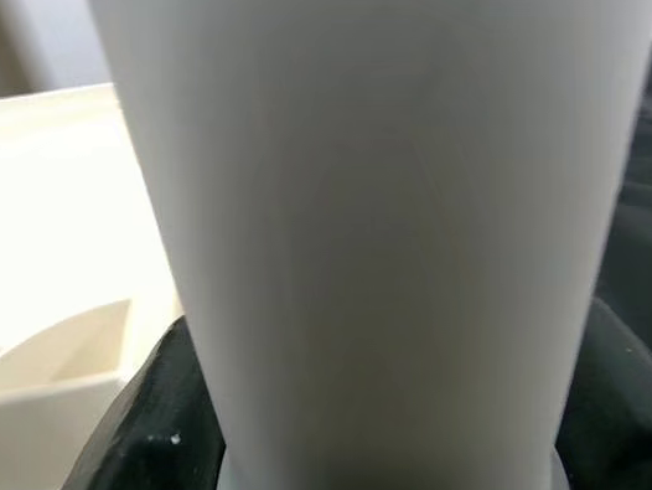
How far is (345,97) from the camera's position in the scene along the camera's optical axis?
0.046 metres

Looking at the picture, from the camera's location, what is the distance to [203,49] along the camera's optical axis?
0.046m

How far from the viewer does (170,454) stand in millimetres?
58

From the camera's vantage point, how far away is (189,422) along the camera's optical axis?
6.0 centimetres

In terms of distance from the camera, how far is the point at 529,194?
5.2 centimetres

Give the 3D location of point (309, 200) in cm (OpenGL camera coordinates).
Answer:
(-0.2, 0.4, -5.1)

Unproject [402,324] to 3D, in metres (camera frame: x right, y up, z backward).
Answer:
(0.009, -0.009, -0.057)

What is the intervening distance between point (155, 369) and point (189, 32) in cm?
4.3

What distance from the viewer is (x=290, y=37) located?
0.044 m

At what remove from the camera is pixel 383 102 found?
0.151 feet

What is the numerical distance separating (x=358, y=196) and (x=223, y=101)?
0.62 inches

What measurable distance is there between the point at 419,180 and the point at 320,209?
1.0 cm

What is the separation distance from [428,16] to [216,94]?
0.020m

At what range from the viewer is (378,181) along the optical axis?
0.162 ft

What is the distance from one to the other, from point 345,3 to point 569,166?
2.8 cm

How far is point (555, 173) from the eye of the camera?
5.1 cm

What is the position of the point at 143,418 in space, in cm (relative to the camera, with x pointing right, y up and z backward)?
(-2.2, -2.1, -6.0)
